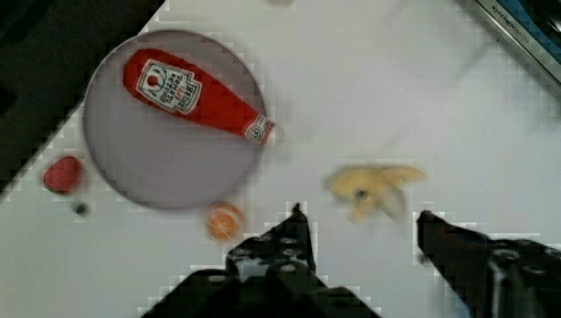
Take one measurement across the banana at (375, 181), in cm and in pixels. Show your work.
Real size ≈ 6.4 cm
Opposite edges: (375, 164), (375, 211)
Size in pixels = 211 − 164 = 47 px
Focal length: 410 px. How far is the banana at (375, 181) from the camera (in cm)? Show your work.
Distance = focal length × real size / size in pixels = 410 × 6.4 / 47 = 55.8 cm
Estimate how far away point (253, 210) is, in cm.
56.5
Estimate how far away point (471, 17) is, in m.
0.57
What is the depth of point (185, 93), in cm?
53.6
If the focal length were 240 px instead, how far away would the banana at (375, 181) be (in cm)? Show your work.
Distance = focal length × real size / size in pixels = 240 × 6.4 / 47 = 32.7 cm
